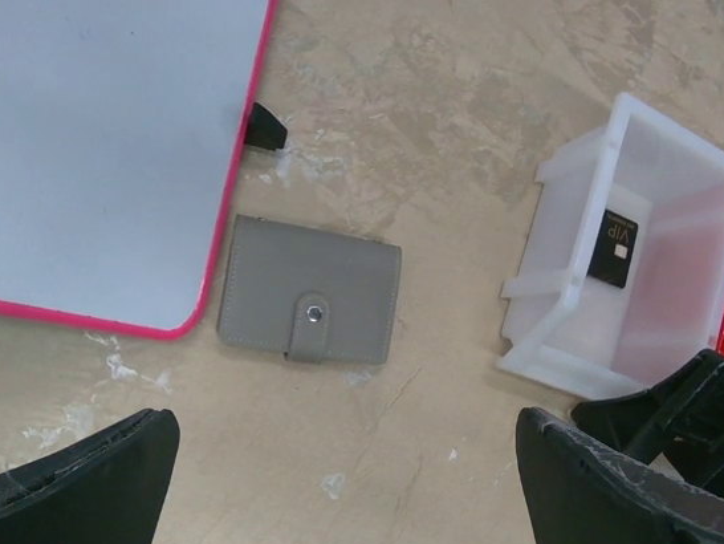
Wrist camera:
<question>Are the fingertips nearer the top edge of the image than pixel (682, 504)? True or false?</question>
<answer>true</answer>
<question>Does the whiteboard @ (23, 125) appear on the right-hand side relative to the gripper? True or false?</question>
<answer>false</answer>
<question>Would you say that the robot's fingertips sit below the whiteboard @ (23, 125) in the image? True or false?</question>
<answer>true</answer>
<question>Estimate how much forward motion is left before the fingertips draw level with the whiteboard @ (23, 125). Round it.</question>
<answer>~7 inches</answer>
